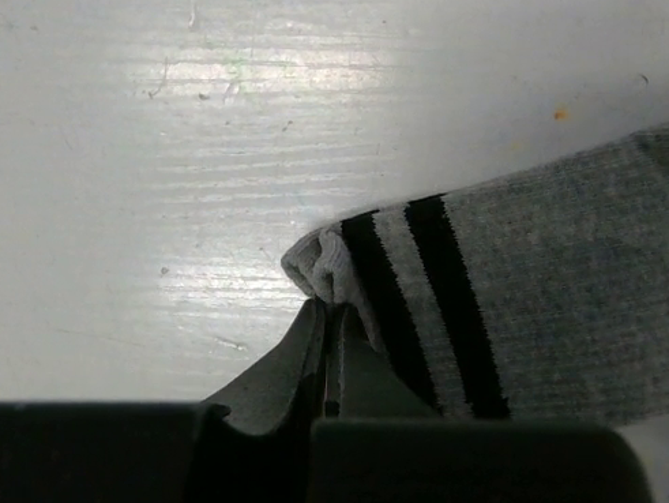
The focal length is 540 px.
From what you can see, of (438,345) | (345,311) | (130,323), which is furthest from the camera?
(130,323)

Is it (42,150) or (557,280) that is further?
(42,150)

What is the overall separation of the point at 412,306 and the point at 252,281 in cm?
5.0

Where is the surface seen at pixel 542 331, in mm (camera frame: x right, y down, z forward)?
(58, 22, 146)

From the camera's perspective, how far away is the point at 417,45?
0.14 meters

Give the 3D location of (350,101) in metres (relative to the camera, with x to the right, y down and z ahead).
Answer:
(0.005, -0.042, 0.148)

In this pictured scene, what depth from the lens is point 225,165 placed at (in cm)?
15.9

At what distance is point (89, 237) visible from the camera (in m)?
0.17

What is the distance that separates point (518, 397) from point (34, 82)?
0.17 meters

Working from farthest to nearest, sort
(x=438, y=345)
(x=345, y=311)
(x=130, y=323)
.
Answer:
1. (x=130, y=323)
2. (x=438, y=345)
3. (x=345, y=311)

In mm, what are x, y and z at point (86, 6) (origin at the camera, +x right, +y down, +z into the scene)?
(-72, -71, 156)

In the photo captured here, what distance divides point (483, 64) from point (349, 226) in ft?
0.19

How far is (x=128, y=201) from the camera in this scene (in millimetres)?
168

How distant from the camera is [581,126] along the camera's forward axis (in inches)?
5.42

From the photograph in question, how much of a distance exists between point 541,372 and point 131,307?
0.424ft

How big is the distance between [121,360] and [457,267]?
0.381 feet

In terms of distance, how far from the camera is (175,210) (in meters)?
0.17

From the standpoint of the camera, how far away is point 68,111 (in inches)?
6.49

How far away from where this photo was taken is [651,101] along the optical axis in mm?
133

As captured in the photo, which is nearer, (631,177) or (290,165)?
(631,177)

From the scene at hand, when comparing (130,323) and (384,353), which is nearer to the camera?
(384,353)

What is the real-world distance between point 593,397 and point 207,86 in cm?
14.1

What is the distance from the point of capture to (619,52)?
0.13m
